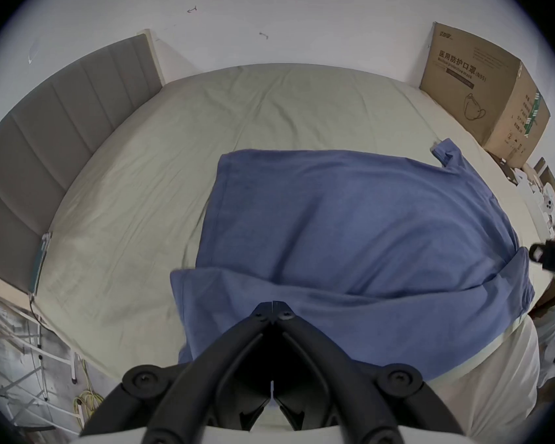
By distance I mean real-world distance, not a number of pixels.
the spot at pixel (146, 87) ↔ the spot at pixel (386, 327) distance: 1.140 metres
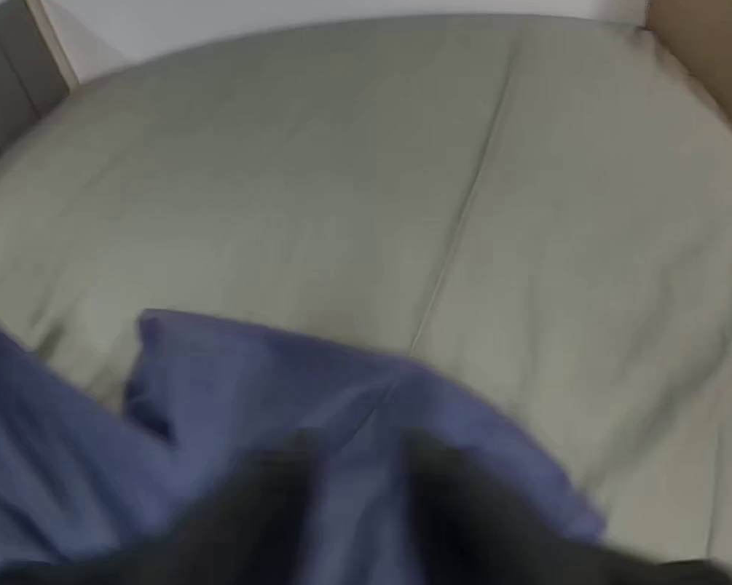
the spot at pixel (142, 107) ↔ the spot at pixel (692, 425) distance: 0.856 metres
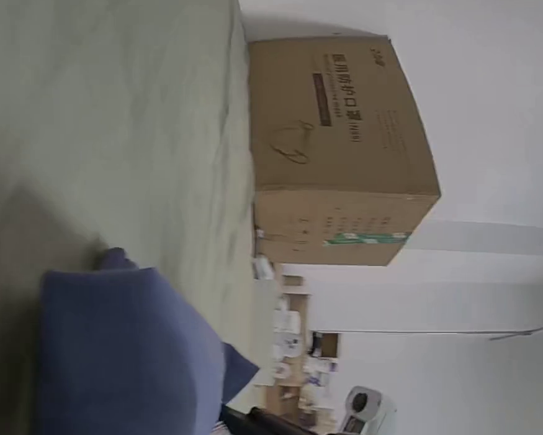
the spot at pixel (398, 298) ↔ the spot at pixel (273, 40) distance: 2.596 metres
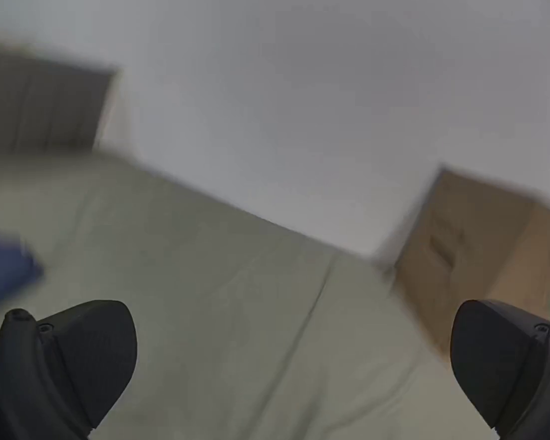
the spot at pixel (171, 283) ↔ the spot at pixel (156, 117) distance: 0.848 metres
